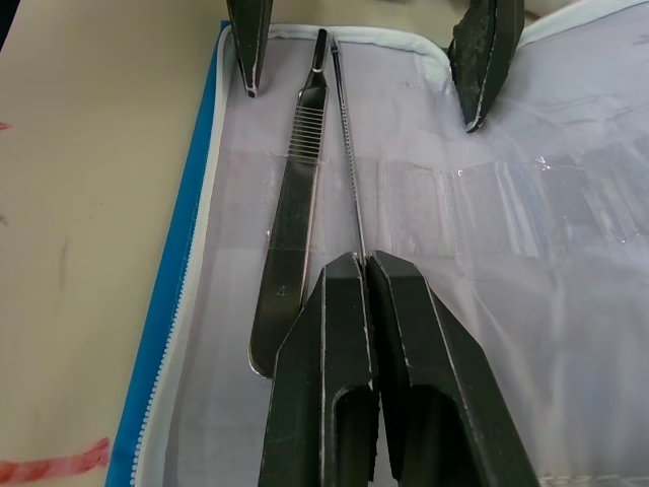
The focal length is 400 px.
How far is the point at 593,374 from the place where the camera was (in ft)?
0.338

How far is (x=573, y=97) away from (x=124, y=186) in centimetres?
15.9

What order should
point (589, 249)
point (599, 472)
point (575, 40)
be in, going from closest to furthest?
point (599, 472) → point (589, 249) → point (575, 40)

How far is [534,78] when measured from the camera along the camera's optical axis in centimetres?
15.1

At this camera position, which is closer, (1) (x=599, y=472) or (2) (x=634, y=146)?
(1) (x=599, y=472)

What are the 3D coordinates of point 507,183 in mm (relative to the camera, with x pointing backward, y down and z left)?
(-133, -19, -62)

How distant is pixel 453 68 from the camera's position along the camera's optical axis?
15.2cm

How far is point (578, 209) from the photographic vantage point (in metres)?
0.125

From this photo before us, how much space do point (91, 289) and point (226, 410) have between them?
5.2 centimetres

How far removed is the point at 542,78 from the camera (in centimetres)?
15.0

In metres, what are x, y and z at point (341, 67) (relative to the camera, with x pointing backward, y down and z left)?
(-0.157, -0.068, -0.006)

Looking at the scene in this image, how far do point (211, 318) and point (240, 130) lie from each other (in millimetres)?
65

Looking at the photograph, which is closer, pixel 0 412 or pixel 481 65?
pixel 0 412

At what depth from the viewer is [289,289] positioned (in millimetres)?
108

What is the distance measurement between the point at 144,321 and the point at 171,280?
13 millimetres

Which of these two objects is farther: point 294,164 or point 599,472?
point 294,164

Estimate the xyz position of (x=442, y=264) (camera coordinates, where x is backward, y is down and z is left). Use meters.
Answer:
(-0.117, 0.008, -0.035)

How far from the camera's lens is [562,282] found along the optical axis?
114 mm

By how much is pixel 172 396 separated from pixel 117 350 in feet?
0.072

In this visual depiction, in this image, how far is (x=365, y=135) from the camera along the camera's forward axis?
140 millimetres

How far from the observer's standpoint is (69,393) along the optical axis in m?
0.098

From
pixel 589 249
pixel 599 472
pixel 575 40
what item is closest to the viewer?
pixel 599 472

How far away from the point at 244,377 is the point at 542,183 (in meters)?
0.111
